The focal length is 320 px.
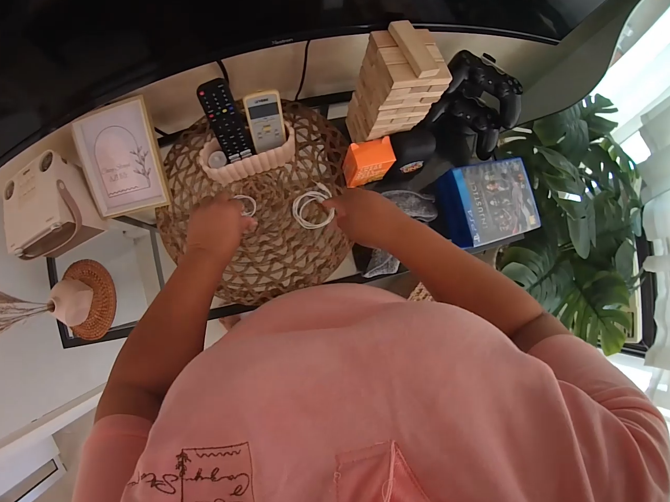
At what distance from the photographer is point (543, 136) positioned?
62.0 cm

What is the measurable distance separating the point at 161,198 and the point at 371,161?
0.36m

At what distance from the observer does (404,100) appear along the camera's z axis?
352 mm

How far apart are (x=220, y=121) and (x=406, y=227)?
30.8 cm

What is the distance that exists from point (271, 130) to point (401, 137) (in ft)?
0.67

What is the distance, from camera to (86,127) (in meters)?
0.39

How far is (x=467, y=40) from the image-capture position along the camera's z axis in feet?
1.70

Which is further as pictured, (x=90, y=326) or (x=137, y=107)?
(x=90, y=326)

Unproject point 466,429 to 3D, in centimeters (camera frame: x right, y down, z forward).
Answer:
(7.5, 9.9, 14.9)

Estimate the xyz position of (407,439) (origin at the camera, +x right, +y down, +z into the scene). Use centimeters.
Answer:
(4.1, 10.1, 15.0)

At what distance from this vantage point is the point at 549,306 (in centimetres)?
66.9

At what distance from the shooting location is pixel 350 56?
0.47 metres

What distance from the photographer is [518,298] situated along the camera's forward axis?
0.33m

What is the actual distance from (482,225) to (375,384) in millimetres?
409

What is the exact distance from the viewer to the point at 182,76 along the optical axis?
16.83 inches

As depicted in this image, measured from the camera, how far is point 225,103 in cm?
40.9

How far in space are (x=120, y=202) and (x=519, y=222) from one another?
72.2cm

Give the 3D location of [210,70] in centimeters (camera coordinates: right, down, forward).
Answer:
(-19.4, -29.3, 42.8)

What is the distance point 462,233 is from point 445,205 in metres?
0.07
